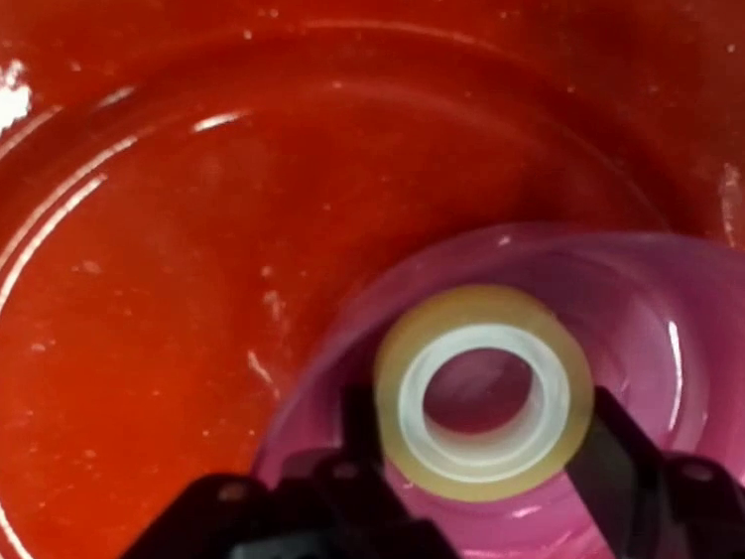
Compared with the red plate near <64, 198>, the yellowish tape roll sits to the right in the photo.
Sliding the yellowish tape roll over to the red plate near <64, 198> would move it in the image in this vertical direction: up.
